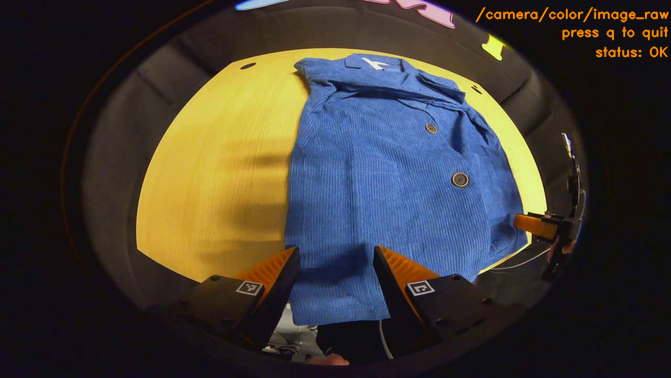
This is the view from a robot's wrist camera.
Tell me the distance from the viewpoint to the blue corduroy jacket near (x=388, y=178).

The distance between the lens and the blue corduroy jacket near (x=388, y=178) is 18.5 centimetres.

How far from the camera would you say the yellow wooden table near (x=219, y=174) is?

Judging by eye, the yellow wooden table near (x=219, y=174) is 19.6 centimetres from the camera.

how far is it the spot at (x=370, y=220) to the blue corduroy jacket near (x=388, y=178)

The spot at (x=370, y=220) and the blue corduroy jacket near (x=388, y=178) are 5.9 centimetres apart.

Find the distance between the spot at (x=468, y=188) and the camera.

The depth of the spot at (x=468, y=188) is 15.1 centimetres.

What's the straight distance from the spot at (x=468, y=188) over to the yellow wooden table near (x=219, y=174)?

A string stretched from the spot at (x=468, y=188) to the yellow wooden table near (x=219, y=174) would measure 32.5 centimetres.

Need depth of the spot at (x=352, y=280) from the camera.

The z-distance from the camera to the spot at (x=352, y=280) is 14.6 centimetres.

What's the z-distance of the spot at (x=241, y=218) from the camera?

In this image, the depth of the spot at (x=241, y=218) is roughly 17.6 centimetres.

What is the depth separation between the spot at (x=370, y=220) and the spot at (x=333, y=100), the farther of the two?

Along the depth axis, the spot at (x=333, y=100) lies beyond the spot at (x=370, y=220) by 7.2 centimetres.

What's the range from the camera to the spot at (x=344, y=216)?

Looking through the camera, the spot at (x=344, y=216) is about 17.1 centimetres away.

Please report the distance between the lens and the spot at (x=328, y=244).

Judging by eye, the spot at (x=328, y=244) is 16.0 centimetres from the camera.

